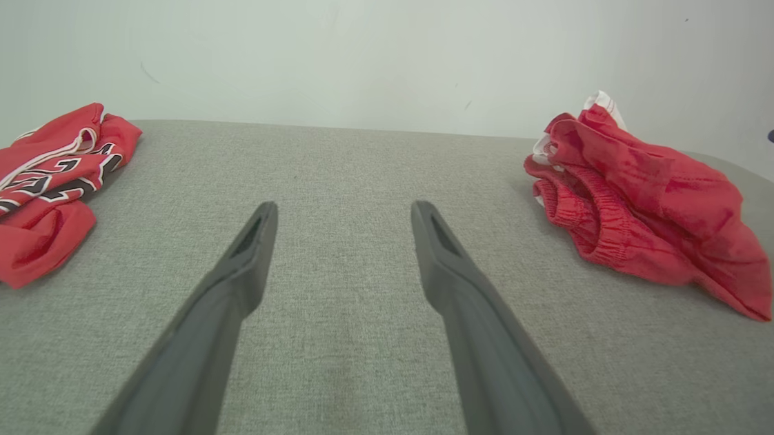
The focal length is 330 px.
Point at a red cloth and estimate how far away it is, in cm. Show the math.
Pixel: (645, 206)
Edges: (629, 273), (692, 159)
Apparent size = √((692 − 629)² + (273 − 159)²) = 130 px
Actual size ≈ 8.5 cm
Depth = focal length × actual size ÷ apparent size = 330 × 8.5 ÷ 130 = 21.6 cm
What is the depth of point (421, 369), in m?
0.166
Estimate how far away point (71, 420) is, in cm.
13.6
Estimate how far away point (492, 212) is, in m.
0.272
